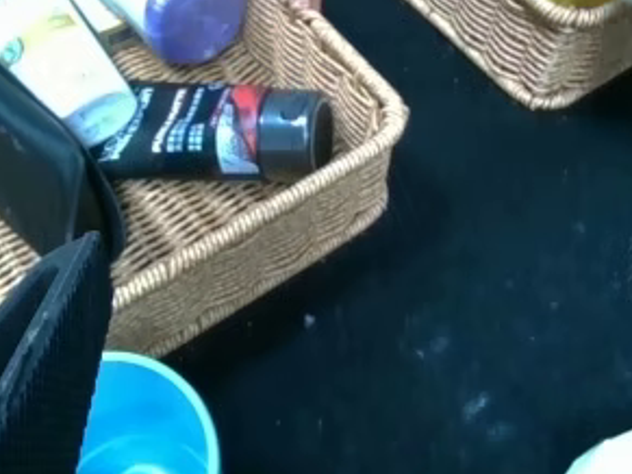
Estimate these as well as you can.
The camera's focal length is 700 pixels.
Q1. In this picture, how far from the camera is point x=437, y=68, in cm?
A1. 44.1 centimetres

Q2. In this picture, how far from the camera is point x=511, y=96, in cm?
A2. 42.9 centimetres

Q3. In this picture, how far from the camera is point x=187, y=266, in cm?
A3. 28.8 centimetres

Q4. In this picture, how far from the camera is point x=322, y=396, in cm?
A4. 32.4 centimetres

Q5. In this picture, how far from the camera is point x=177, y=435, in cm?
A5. 28.0 centimetres

